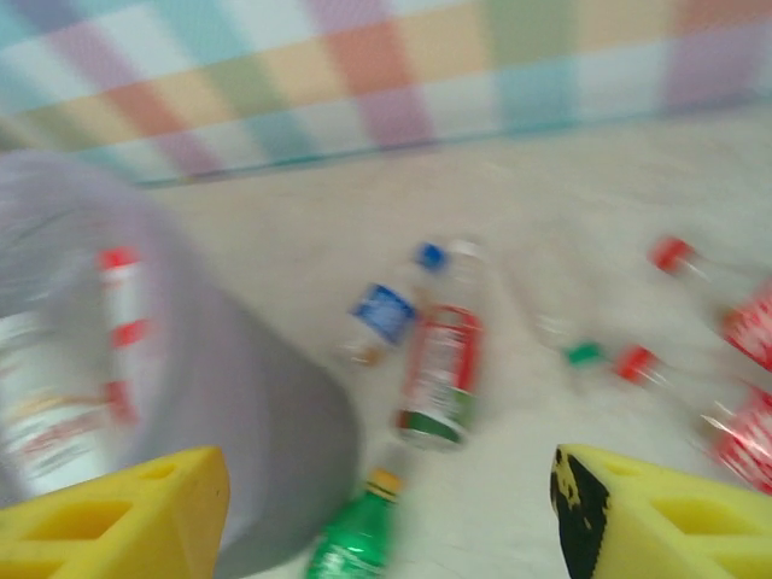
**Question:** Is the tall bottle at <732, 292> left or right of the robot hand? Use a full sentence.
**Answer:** To line up with the tall bottle at <732, 292>, the gripper must shift right.

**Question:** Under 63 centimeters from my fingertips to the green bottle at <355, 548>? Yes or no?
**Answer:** Yes

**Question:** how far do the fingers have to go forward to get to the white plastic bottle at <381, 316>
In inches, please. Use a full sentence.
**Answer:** Only counting the approach direction, the white plastic bottle at <381, 316> is forward of the fingertip plane by 13.0 inches.

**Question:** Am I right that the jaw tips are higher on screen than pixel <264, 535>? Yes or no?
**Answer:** Yes.

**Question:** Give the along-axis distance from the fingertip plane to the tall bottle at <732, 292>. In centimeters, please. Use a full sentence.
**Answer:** Moving straight along its axis, the tool tip reaches the level of the tall bottle at <732, 292> after 29.7 centimeters.

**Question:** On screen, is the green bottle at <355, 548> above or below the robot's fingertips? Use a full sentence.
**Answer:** The green bottle at <355, 548> appears below the robot's fingertips in the camera image.

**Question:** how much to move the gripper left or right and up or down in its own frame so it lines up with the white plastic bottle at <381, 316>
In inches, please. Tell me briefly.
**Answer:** The gripper should go 0.1 inches left and 5.9 inches down.

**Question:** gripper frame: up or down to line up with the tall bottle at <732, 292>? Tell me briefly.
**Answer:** Shift down.

